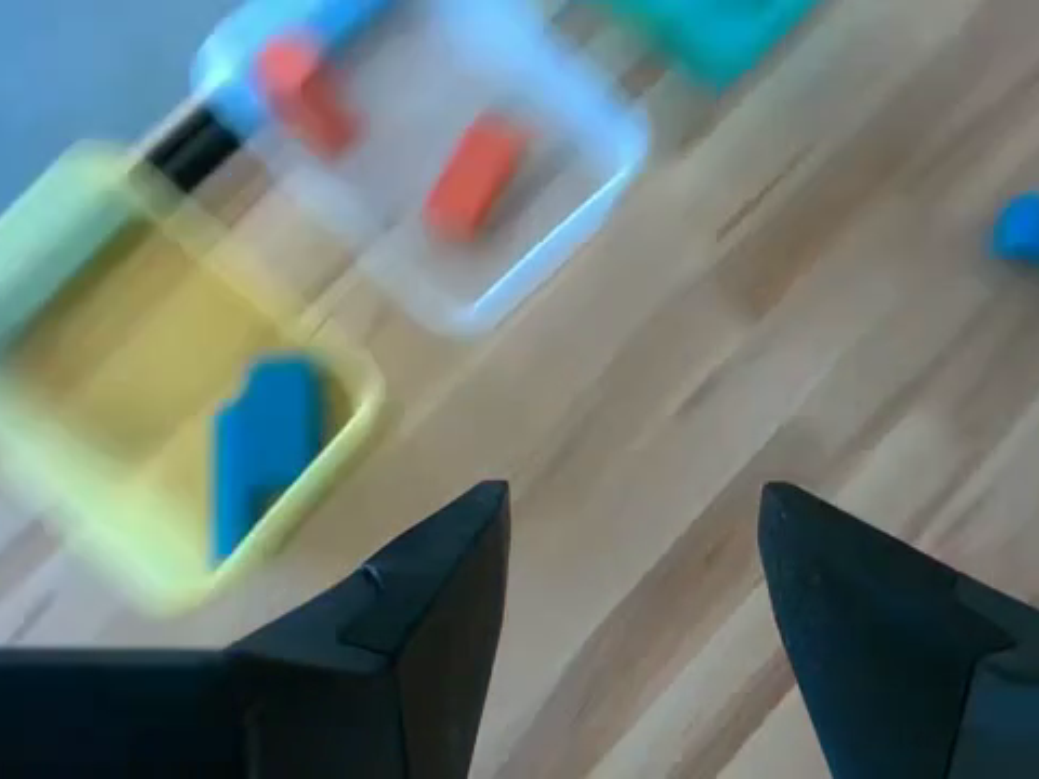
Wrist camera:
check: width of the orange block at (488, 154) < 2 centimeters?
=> no
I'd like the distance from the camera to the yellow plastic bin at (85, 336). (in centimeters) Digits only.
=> 36.2
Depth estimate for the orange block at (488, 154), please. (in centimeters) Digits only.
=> 36.4
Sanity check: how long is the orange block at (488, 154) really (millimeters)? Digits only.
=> 70
